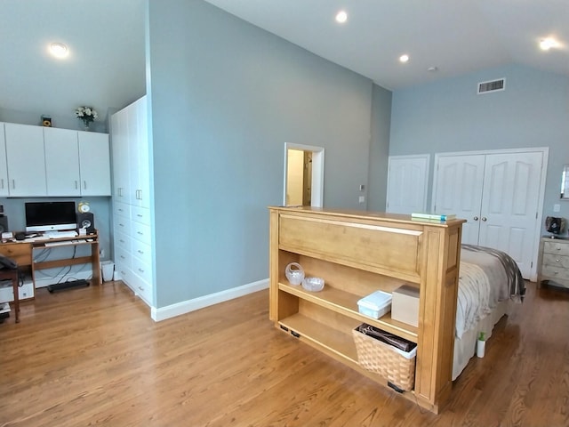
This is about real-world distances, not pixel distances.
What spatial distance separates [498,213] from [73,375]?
5999 mm

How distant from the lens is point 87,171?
415 centimetres

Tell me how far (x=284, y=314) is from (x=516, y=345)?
2.23 metres

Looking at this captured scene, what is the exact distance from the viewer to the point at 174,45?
3025mm

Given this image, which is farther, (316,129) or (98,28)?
(316,129)

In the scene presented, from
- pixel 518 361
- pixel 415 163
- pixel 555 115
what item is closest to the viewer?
pixel 518 361

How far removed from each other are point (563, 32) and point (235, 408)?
4.52 metres

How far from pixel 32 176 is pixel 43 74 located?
1.28m

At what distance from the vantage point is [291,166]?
20.9ft

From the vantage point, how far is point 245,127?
371cm

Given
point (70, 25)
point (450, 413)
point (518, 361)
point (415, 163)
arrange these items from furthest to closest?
point (415, 163) > point (70, 25) > point (518, 361) > point (450, 413)

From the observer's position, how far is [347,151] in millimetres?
5180

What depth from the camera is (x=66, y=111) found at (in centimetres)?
407

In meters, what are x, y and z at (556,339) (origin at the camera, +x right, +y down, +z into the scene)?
(2.68, 1.24, 2.86)

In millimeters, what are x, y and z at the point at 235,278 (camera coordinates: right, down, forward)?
(-646, 855, 3799)

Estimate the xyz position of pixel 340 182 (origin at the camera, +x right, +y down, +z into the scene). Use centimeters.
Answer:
(101, -55, 517)

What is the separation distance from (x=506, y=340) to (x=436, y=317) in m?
1.70

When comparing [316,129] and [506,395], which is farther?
[316,129]

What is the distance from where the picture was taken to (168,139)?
3076 millimetres

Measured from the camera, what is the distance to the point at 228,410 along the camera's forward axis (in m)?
1.92

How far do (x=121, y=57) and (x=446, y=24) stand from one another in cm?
411

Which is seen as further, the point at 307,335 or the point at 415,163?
the point at 415,163

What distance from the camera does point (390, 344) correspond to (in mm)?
2064
